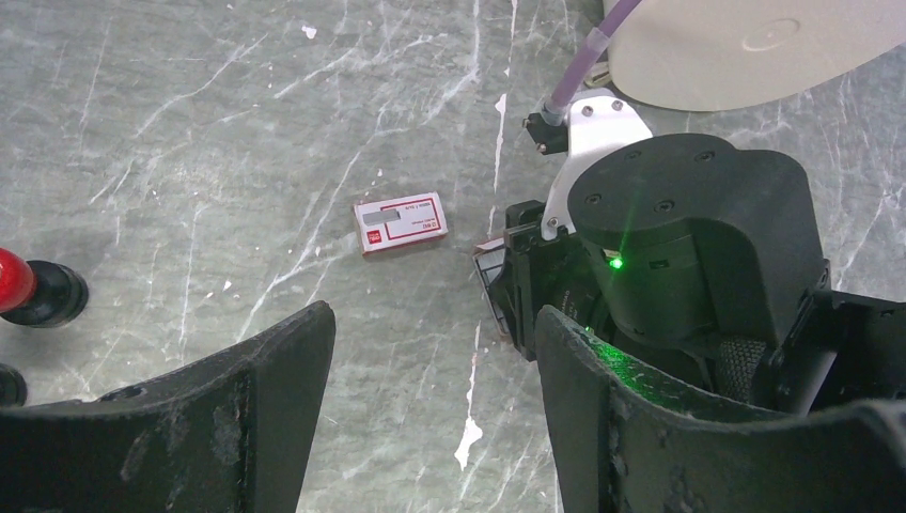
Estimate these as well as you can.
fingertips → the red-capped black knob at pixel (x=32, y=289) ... 26 cm
